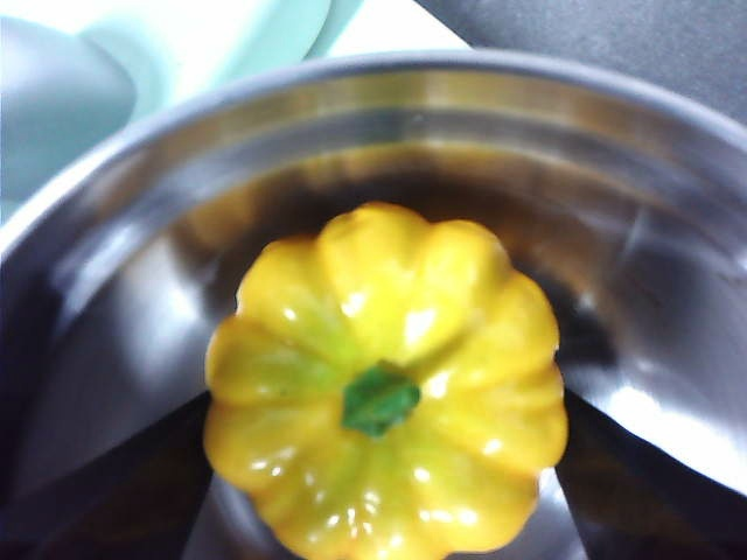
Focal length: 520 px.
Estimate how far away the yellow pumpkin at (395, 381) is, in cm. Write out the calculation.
Physical size ≈ 6.8 cm
Edge pixels: (207, 381), (560, 381)
Apparent size = 560 − 207 = 353 px
Distance from the camera = focal length × physical size ÷ apparent size = 520 × 6.8 ÷ 353 = 10.0 cm
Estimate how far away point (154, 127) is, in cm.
9.2
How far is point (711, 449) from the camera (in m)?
0.126
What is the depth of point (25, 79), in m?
0.095
